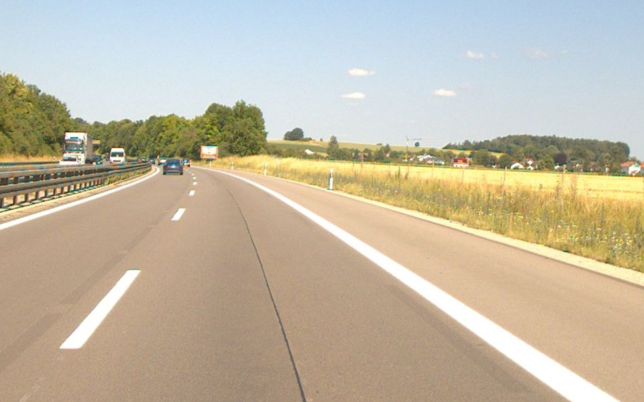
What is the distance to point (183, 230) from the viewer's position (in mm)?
21796

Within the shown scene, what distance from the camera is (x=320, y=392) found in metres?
7.02

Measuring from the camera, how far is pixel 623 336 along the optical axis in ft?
31.0

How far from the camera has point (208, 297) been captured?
1157 cm

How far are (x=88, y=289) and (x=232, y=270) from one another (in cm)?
274

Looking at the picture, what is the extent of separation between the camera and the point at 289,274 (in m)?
14.0

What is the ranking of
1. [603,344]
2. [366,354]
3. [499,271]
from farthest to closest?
[499,271] > [603,344] > [366,354]

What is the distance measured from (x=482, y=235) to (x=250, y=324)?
12.2m

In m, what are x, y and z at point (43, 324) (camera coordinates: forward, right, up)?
(9.53, -2.51, -1.06)

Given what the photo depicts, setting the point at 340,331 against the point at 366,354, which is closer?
the point at 366,354

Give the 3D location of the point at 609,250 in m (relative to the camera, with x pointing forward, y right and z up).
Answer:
(18.26, 4.80, -0.78)

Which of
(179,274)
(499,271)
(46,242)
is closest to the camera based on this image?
(179,274)

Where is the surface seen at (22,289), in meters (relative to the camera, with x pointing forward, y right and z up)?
(12.05, -3.42, -0.96)

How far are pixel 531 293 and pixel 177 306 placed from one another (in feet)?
13.5

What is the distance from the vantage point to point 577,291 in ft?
40.9

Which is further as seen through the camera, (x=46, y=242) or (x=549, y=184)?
(x=549, y=184)

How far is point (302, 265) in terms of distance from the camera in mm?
15146

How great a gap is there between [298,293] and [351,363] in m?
4.23

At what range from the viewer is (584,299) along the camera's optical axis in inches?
471

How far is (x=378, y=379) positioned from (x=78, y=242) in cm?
1214

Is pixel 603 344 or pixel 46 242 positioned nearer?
pixel 603 344

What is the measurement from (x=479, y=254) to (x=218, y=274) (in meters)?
5.05

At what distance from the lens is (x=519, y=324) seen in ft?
32.9
